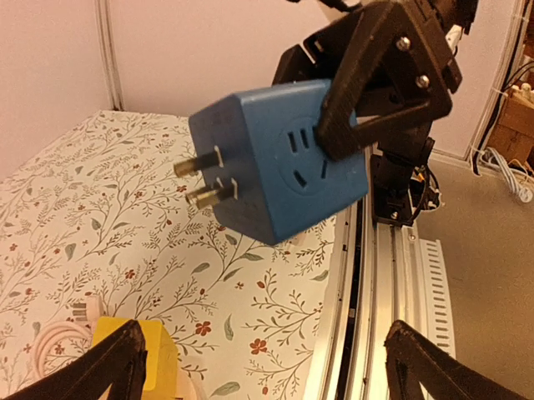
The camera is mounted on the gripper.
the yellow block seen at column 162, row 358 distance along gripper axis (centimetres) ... 5.1
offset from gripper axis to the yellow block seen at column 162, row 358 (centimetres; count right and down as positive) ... [-7.8, 10.2]
